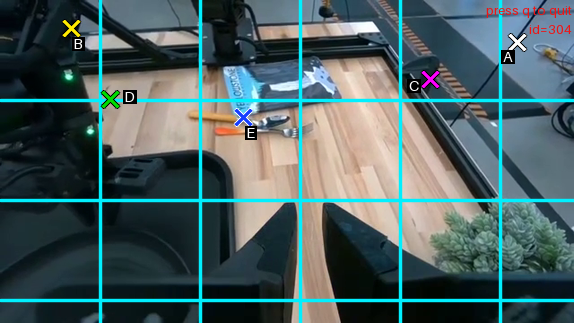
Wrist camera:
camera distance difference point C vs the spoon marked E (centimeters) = 11.5
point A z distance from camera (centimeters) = 267.7
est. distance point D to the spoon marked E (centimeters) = 27.9
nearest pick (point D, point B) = point B
